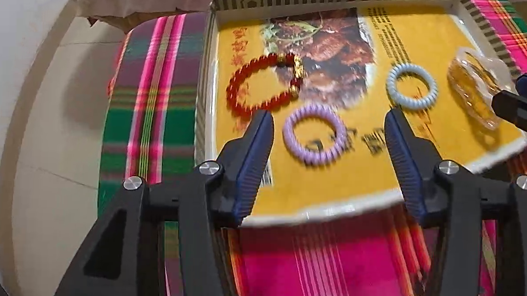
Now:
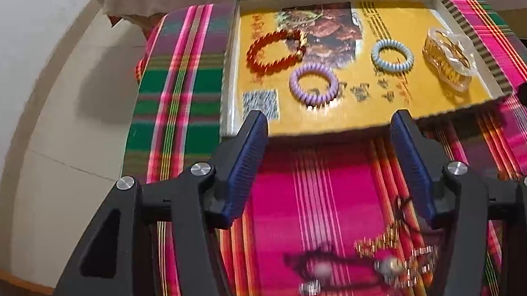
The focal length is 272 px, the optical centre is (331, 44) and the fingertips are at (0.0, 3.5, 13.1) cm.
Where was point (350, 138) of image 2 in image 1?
[363, 211]
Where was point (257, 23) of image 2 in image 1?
[239, 42]
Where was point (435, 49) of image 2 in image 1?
[463, 75]
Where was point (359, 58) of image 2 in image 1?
[372, 92]
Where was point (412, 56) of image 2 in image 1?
[436, 86]
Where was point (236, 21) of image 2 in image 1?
[211, 40]
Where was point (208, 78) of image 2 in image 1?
[179, 124]
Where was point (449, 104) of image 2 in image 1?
[479, 147]
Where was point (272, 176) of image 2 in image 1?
[269, 258]
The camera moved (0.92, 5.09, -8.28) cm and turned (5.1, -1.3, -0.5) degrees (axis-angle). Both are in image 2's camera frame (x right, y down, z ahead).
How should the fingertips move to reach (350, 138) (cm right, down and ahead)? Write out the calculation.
Match in image 1: (363, 211)
Lens distortion: too large to triangulate
Estimated depth ≈ 24.4 cm
Right of the camera ≈ 1.8 cm
Down from the camera ≈ 8.8 cm
From the fingertips = (right, down, depth) - fingertips = (1.8, 8.8, 24.4) - (0.0, 3.5, 13.1) = (1.8, 5.3, 11.3) cm
Would closing now pinch that exact spot? no
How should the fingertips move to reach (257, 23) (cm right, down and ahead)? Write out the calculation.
Match in image 1: (239, 42)
Lens distortion: small
With the camera's turn undone = (239, 42) rotated by (-5.1, 1.3, 0.5) degrees = (245, 65)
Disparity in y = 65 - 23 = 42 px
Pixels from centre = 65 - 44 = 21 px
Depth = (focal length × move down - pixels from centre × move ahead) / disparity = (272 × 5.09 - 21 × (-8.28)) / 42 = (1384.48 - (-173.88)) / 42 = 1558.36 / 42 = 37.1 cm
Right of the camera ≈ -10.4 cm
Down from the camera ≈ -2.9 cm
From the fingertips = (right, down, depth) - fingertips = (-10.4, -2.9, 37.1) - (0.0, 3.5, 13.1) = (-10.4, -6.4, 24.0) cm
Would closing now pinch that exact spot? no
